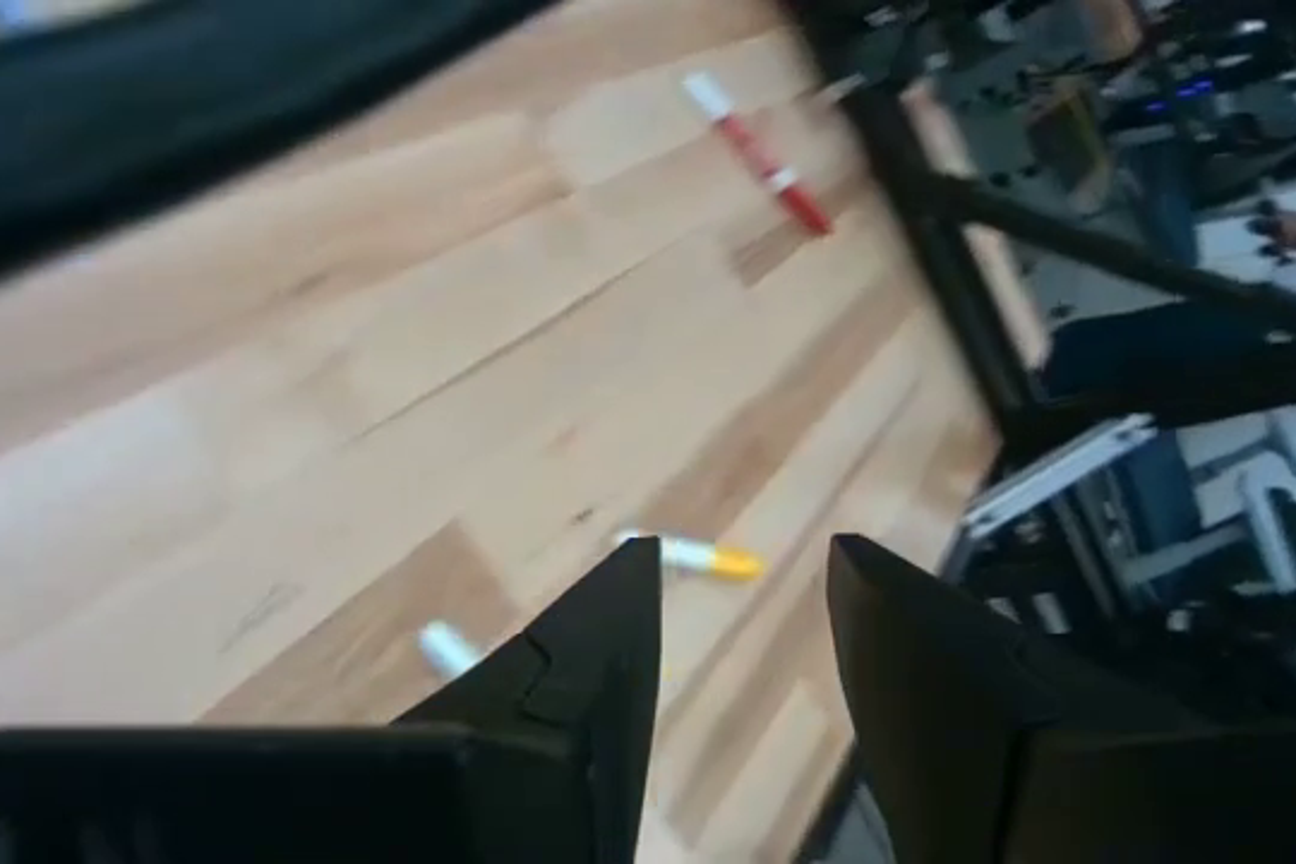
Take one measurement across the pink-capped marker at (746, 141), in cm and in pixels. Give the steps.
Actual span ~ 13.1 cm
Opposite edges: (688, 74), (825, 232)
Apparent span = sqrt((825 - 688)**2 + (232 - 74)**2) = 209 px
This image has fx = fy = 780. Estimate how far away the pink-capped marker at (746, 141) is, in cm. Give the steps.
Depth = focal length * actual span / apparent span = 780 * 13.1 / 209 = 48.9 cm
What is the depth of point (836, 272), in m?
0.52
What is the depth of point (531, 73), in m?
0.36
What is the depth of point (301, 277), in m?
0.27
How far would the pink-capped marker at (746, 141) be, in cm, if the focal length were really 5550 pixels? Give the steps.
Depth = focal length * actual span / apparent span = 5550 * 13.1 / 209 = 347.9 cm
